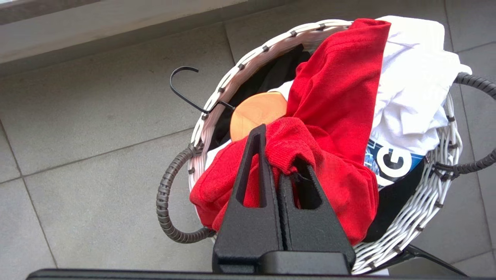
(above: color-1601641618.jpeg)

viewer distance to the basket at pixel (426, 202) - 367 mm.
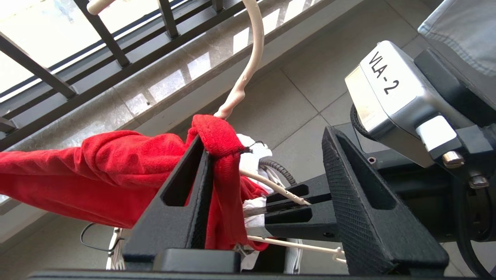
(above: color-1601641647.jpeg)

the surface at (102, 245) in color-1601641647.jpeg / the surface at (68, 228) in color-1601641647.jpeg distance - 116 mm.
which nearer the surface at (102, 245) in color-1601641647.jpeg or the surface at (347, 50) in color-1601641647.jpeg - The surface at (102, 245) in color-1601641647.jpeg.
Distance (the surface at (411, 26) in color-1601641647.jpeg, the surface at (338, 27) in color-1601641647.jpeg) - 355 mm.
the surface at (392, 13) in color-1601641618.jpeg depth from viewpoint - 677 mm.
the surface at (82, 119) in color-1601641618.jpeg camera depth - 645 mm.
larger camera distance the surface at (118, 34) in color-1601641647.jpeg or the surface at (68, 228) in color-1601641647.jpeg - The surface at (68, 228) in color-1601641647.jpeg.
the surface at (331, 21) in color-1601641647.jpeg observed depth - 1000 mm.
